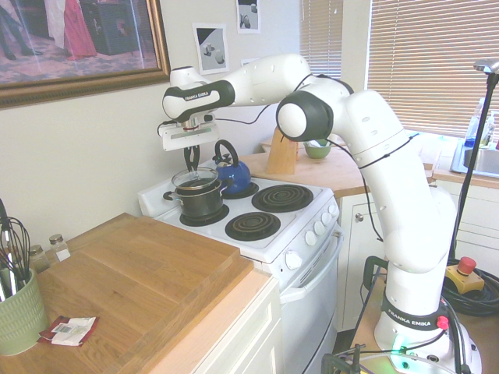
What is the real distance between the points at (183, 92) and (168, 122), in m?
0.211
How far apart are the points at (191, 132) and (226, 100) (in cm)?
31.9
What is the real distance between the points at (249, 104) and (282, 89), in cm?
11.5
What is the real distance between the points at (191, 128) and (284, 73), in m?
0.444
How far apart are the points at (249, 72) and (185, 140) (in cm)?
39.9
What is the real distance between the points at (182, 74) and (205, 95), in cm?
19.8
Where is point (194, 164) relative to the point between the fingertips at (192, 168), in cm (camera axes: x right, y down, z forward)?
0.8, -1.3, -1.6
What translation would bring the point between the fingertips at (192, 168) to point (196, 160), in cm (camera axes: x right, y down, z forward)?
1.5, -2.6, -2.0
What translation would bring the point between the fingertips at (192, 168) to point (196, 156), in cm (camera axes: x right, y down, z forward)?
1.6, -4.2, -2.9
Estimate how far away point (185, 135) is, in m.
1.037
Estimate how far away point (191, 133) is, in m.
1.044
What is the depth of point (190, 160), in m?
1.093
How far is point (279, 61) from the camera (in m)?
0.674
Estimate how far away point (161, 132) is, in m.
0.996
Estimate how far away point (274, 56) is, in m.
0.698
